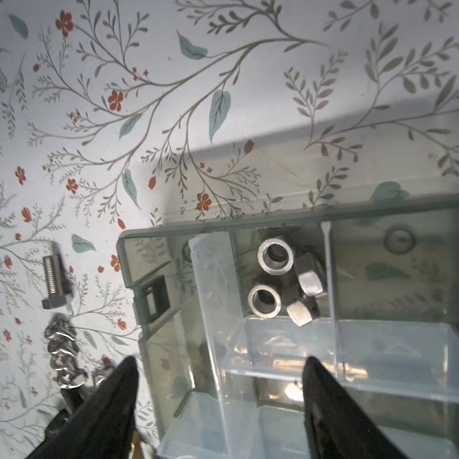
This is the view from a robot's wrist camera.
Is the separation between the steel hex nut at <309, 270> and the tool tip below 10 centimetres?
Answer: yes
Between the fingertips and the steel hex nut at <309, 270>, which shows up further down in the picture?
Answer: the fingertips
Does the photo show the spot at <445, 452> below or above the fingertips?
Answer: below
